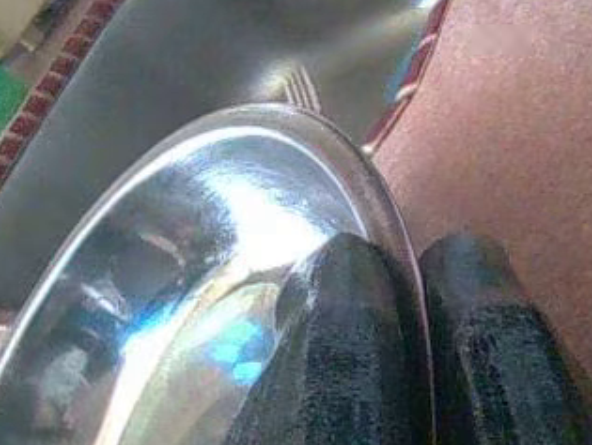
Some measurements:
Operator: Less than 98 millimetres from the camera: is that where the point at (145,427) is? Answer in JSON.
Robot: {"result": false}
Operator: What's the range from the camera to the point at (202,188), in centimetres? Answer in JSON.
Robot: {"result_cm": 18}
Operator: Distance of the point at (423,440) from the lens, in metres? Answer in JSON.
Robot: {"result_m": 0.07}
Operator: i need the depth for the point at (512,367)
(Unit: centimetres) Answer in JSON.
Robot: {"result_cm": 7}
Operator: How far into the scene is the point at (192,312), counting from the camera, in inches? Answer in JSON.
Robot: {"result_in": 8}
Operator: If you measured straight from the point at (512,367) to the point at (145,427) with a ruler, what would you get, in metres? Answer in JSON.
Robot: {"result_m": 0.15}
